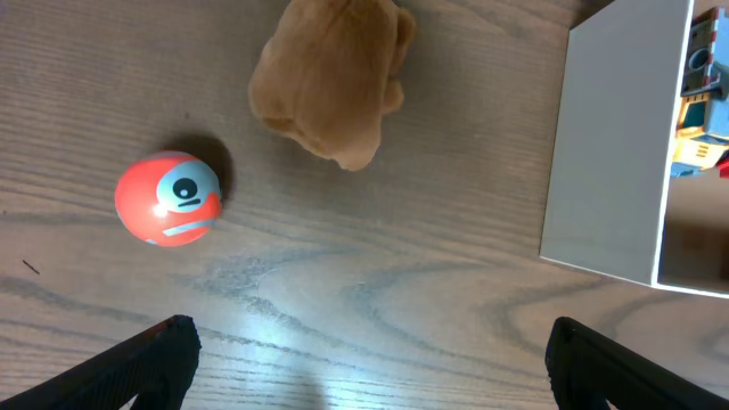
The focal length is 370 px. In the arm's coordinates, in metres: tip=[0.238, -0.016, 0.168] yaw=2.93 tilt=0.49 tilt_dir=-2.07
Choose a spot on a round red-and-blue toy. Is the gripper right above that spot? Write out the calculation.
Round red-and-blue toy: at (168, 187)
Where the gripper would land: (331, 252)
Gap right in the picture ~ -0.094 m
Gap up in the picture ~ 0.043 m
Picture right, in the arm's axes = (cos(yaw), sin(yaw)) = (cos(2.93), sin(2.93)) = (-0.978, 0.210)
Picture up, in the arm's axes = (-sin(yaw), cos(yaw)) = (-0.210, -0.978)
Move = gap right * picture right + gap up * picture up = -0.094 * (-0.978, 0.210) + 0.043 * (-0.210, -0.978) = (0.083, -0.062) m
Target = tip + move = (0.238, -0.016) + (0.083, -0.062) = (0.321, -0.078) m
Distance to move = sqrt(0.083**2 + (-0.062)**2) = 0.104 m
Lined up (within 0.02 m)? 0.104 >= 0.02, so no
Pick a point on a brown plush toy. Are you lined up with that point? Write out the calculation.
Brown plush toy: at (325, 89)
Where the gripper would land: (331, 252)
Gap right in the picture ~ -0.009 m
Gap up in the picture ~ 0.097 m
Picture right, in the arm's axes = (cos(yaw), sin(yaw)) = (cos(2.93), sin(2.93)) = (-0.978, 0.210)
Picture up, in the arm's axes = (-sin(yaw), cos(yaw)) = (-0.210, -0.978)
Move = gap right * picture right + gap up * picture up = -0.009 * (-0.978, 0.210) + 0.097 * (-0.210, -0.978) = (-0.012, -0.097) m
Target = tip + move = (0.238, -0.016) + (-0.012, -0.097) = (0.226, -0.113) m
Distance to move = sqrt((-0.012)**2 + (-0.097)**2) = 0.098 m
Lined up (within 0.02 m)? 0.098 >= 0.02, so no
